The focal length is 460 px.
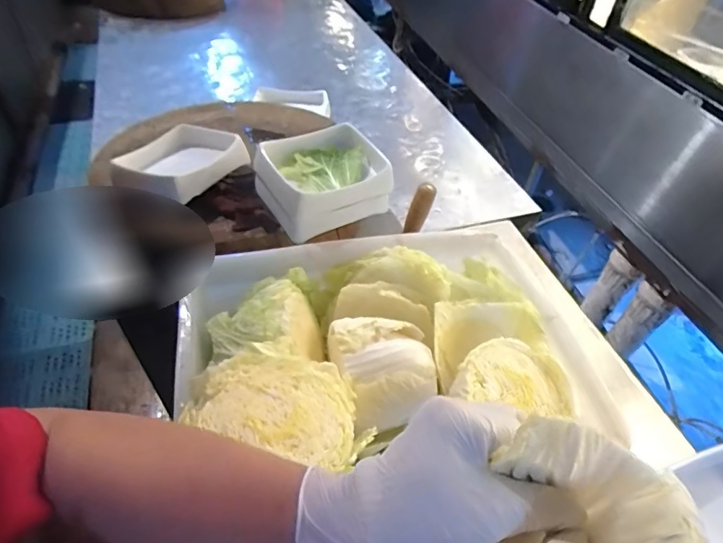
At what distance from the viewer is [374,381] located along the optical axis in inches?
18.48

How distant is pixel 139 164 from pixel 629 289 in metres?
1.128

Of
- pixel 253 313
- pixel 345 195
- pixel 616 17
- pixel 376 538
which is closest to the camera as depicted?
pixel 376 538

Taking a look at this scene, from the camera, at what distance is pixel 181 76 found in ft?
3.762

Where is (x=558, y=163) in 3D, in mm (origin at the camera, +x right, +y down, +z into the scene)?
(602, -329, 1399)

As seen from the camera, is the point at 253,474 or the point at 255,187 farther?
the point at 255,187

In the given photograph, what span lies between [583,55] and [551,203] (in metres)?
0.615

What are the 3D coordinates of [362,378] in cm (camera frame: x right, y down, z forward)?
(0.1, 10.9, 46.9)

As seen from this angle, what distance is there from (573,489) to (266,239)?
468mm

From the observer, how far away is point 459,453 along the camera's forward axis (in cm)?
22.9

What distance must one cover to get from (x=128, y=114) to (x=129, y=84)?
0.317 feet

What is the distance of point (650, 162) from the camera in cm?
186.5

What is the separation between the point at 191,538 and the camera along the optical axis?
0.261m

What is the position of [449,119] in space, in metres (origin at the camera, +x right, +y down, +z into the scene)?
(0.211, -0.362, 1.103)

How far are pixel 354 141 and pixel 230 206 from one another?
0.195 m

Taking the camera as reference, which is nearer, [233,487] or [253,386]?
[233,487]

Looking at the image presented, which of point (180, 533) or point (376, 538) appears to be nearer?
point (376, 538)

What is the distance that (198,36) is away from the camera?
4.256 feet

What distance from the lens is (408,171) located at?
875 millimetres

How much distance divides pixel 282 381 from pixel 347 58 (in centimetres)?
118.5

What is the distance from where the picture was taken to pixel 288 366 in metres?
0.441

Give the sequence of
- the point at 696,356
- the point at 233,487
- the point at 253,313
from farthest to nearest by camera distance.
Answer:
the point at 696,356, the point at 253,313, the point at 233,487

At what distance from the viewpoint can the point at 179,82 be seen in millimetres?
1064
